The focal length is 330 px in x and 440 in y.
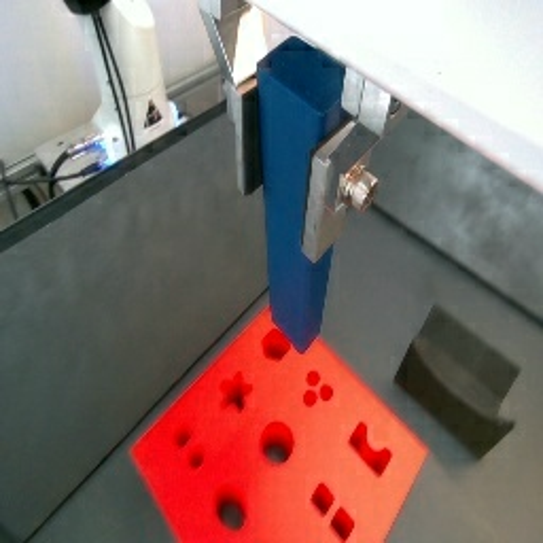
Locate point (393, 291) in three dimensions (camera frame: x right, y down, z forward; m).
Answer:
(0.210, 0.022, 0.541)

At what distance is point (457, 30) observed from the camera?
0.064 meters

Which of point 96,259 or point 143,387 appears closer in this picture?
point 96,259

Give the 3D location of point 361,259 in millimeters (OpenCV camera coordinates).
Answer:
(168, -18, 576)

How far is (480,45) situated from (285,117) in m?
0.074

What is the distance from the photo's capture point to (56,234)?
1.229 feet

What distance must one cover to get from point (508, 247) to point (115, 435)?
617mm

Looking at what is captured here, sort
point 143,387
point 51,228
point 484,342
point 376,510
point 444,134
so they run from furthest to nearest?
point 444,134 > point 484,342 > point 143,387 > point 51,228 > point 376,510

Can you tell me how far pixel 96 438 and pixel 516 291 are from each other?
0.627 metres

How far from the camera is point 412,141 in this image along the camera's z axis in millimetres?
613

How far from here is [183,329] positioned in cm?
45.3

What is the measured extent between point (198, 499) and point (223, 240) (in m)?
0.260

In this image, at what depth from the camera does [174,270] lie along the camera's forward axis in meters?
0.447

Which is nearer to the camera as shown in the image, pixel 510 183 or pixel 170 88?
pixel 510 183

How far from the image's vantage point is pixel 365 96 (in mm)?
94

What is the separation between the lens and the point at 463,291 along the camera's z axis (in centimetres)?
54.4

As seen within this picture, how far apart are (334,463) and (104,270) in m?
0.312

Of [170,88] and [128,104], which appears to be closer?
[128,104]

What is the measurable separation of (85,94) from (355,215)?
683mm

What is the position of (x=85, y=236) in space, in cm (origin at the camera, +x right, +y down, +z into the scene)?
(-21.2, -3.3, 39.0)

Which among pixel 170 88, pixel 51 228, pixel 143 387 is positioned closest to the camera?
pixel 51 228

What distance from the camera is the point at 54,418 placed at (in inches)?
14.44

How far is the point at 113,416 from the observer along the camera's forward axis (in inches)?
15.80
